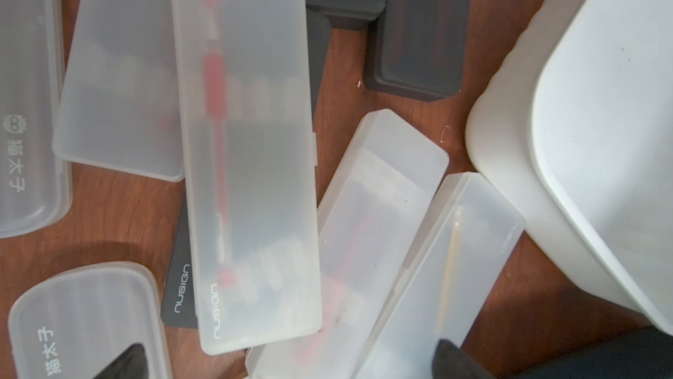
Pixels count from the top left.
If the black case at (x=179, y=291) slid sideways at a constant speed, which way, right or left, would get it out of the photo sooner? left
Reading the photo right to left like a line of Arabic text, do you come to the black case at (x=179, y=291) after or before the photo's centre? after
